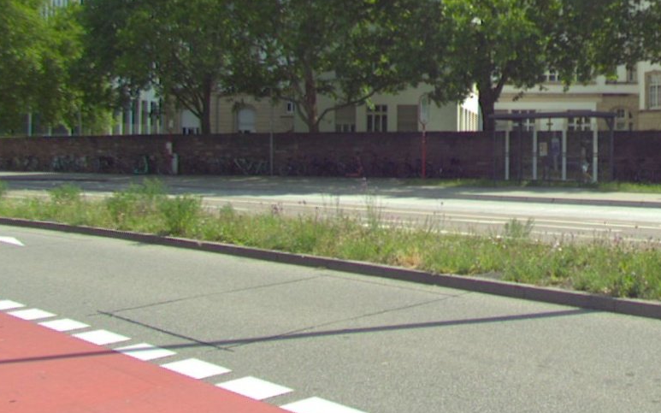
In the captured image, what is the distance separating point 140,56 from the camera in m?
43.1

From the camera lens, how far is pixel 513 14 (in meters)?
31.5

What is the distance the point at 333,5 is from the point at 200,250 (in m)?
24.5

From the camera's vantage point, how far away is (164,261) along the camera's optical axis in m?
11.6

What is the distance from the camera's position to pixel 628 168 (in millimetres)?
35402

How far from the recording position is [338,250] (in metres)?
10.8

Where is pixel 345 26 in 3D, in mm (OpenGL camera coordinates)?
(614, 7178, -35373)

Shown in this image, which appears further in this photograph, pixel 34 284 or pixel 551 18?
pixel 551 18

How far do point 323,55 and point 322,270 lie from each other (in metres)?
36.3

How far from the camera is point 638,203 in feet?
71.0

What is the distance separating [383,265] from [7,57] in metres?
67.8

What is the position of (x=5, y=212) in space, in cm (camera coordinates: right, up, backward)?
(-596, -5, -1781)

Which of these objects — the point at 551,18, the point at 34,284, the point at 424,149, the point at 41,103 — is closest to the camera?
the point at 34,284

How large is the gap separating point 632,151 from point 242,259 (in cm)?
2801

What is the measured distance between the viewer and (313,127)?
45614 mm

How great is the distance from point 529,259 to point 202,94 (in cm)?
4293

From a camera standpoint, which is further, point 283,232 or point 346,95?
point 346,95

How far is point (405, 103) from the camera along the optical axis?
176ft

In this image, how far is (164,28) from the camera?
136ft

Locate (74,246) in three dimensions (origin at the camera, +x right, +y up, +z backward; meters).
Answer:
(-3.59, -0.53, -13.51)

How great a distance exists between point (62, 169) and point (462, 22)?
33.7 meters

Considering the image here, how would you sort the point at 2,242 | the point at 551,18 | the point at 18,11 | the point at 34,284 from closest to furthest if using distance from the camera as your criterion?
the point at 34,284
the point at 2,242
the point at 551,18
the point at 18,11

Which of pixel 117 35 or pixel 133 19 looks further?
pixel 117 35
